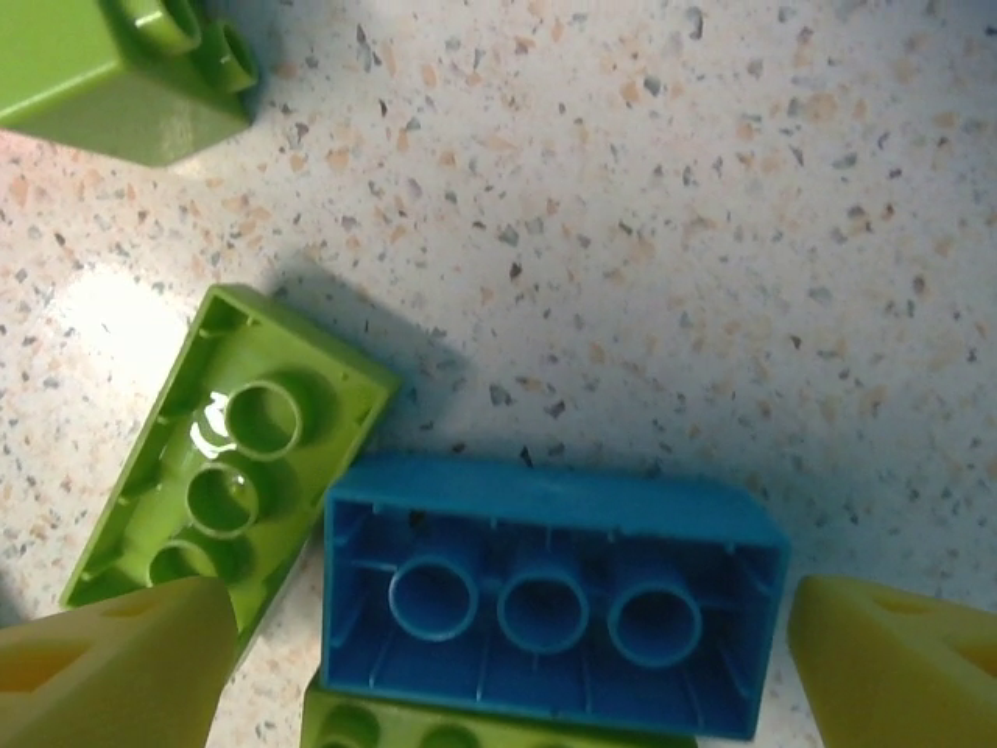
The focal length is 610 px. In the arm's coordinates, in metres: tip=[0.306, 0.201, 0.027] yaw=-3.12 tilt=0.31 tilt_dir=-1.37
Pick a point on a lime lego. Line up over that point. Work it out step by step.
Lime lego: at (236, 469)
Spot straight below the gripper: (509, 606)
Error right in the image ≈ -0.044 m
Error up in the image ≈ 0.021 m
Image right, in the arm's axes = (cos(yaw), sin(yaw)) = (cos(-3.12), sin(-3.12)) = (-1.000, -0.022)
Image up, in the arm's axes = (-sin(yaw), cos(yaw)) = (0.022, -1.000)
Move = error right × image right + error up × image up = -0.044 × (-1.000, -0.022) + 0.021 × (0.022, -1.000) = (0.044, -0.020) m
New position = tip + move = (0.306, 0.201) + (0.044, -0.020) = (0.350, 0.181) m
Length of the move = √(0.044² + (-0.020)²) = 0.048 m
Already lined up (within 0.02 m)? 0.048 ≥ 0.02, so no
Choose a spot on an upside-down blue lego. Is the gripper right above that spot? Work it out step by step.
Upside-down blue lego: at (546, 592)
Spot straight below the gripper: (509, 606)
Error right in the image ≈ 0.005 m
Error up in the image ≈ 0.002 m
Image right, in the arm's axes = (cos(yaw), sin(yaw)) = (cos(-3.12), sin(-3.12)) = (-1.000, -0.022)
Image up, in the arm's axes = (-sin(yaw), cos(yaw)) = (0.022, -1.000)
Move = error right × image right + error up × image up = 0.005 × (-1.000, -0.022) + 0.002 × (0.022, -1.000) = (-0.005, -0.002) m
New position = tip + move = (0.306, 0.201) + (-0.005, -0.002) = (0.301, 0.199) m
Length of the move = √((-0.005)² + (-0.002)²) = 0.005 m
Lined up (within 0.02 m)? 0.005 < 0.02, so yes
